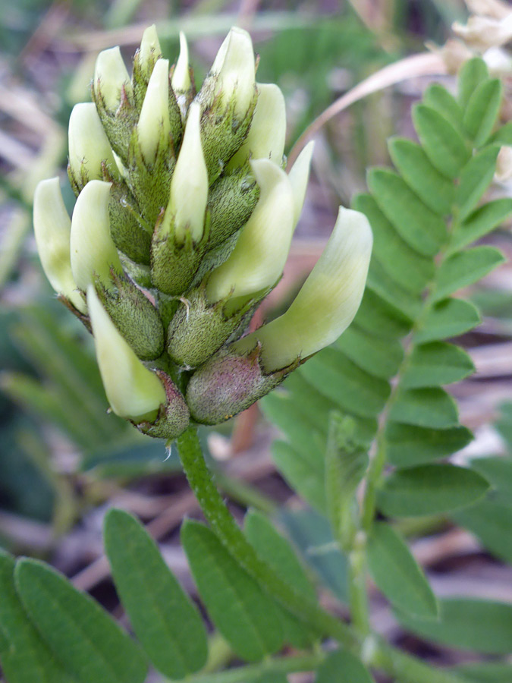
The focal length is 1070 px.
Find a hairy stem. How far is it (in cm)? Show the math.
Location: (247, 551)
Opposite edges: (177, 440), (355, 649)
Apparent span = √((355 − 177)² + (649 − 440)²) = 275 px
True span ≈ 2.5 cm
Distance = focal length × true span ÷ apparent span = 1070 × 2.5 ÷ 275 = 9.7 cm
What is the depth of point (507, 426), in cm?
13.9
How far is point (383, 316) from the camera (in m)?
0.114
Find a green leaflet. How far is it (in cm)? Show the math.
Location: (154, 599)
Opposite edges: (110, 511), (190, 671)
Apparent span = √((190 − 110)² + (671 − 511)²) = 179 px
True span ≈ 1.8 cm
Distance = focal length × true span ÷ apparent span = 1070 × 1.8 ÷ 179 = 10.8 cm
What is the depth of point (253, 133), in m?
0.087
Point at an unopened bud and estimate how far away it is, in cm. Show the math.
Location: (320, 298)
Opposite edges: (267, 371), (369, 224)
Apparent span = √((369 − 267)² + (371 − 224)²) = 179 px
True span ≈ 1.4 cm
Distance = focal length × true span ÷ apparent span = 1070 × 1.4 ÷ 179 = 8.4 cm
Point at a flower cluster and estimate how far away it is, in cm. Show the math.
Location: (189, 238)
Opposite edges: (152, 29), (219, 420)
Apparent span = √((219 − 152)² + (420 − 29)²) = 397 px
True span ≈ 3.1 cm
Distance = focal length × true span ÷ apparent span = 1070 × 3.1 ÷ 397 = 8.4 cm
